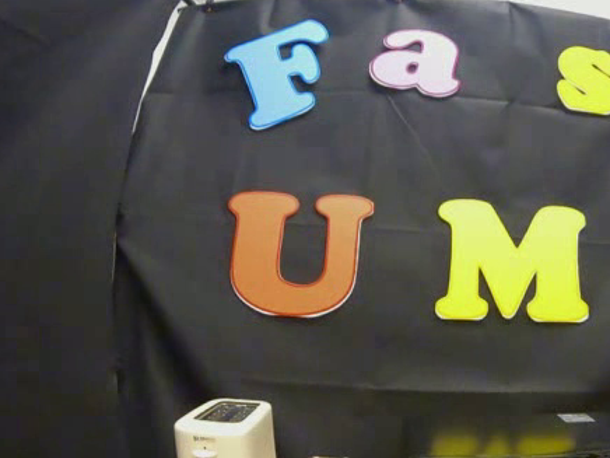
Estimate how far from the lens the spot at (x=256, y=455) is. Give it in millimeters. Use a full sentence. Along the camera's viewing axis, the spot at (x=256, y=455) is 603 mm out.
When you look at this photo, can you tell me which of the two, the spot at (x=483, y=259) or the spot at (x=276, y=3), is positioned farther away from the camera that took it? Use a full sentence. Between the spot at (x=483, y=259) and the spot at (x=276, y=3), the one lying at greater depth is the spot at (x=276, y=3).
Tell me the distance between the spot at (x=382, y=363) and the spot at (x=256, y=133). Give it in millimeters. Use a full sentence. The distance separating the spot at (x=382, y=363) and the spot at (x=256, y=133) is roughly 651 mm.
